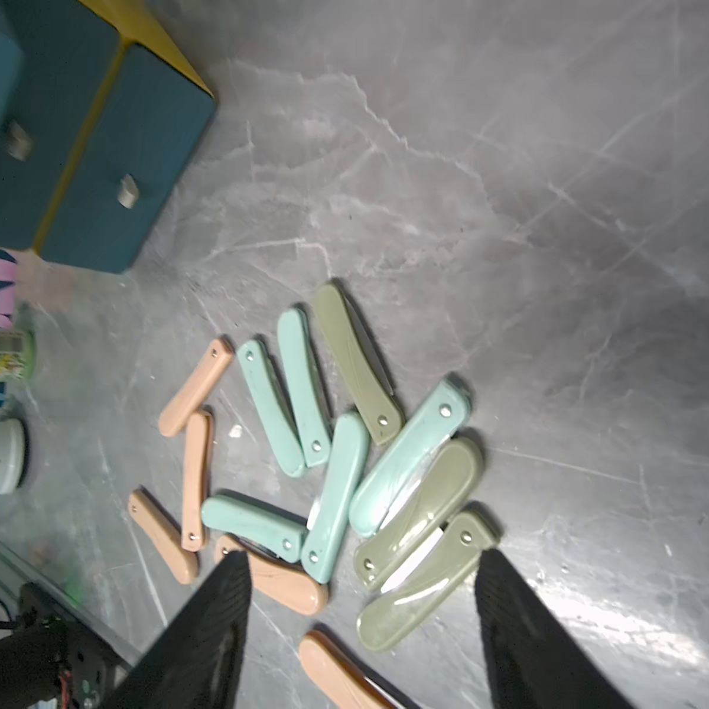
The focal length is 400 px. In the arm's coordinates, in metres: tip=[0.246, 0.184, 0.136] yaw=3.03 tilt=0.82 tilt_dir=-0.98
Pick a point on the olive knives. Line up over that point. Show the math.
Olive knives: pixel (428, 576)
Spot straight below the gripper: (498, 485)
Offset right in the picture ≈ -0.037 m
Offset up in the picture ≈ -0.047 m
Picture right, in the arm's axes = (cos(yaw), sin(yaw)) = (cos(3.03), sin(3.03)) = (-0.994, 0.111)
Picture up, in the arm's axes = (-sin(yaw), cos(yaw)) = (-0.111, -0.994)
Move = offset right × picture right + offset up × picture up = -0.037 × (-0.994, 0.111) + (-0.047) × (-0.111, -0.994) = (0.042, 0.043) m
New position = tip + move = (0.246, 0.184) + (0.042, 0.043) = (0.288, 0.227) m
Distance to move = √(0.042² + 0.043²) = 0.060 m
Already lined up (within 0.02 m)? 0.060 ≥ 0.02, so no
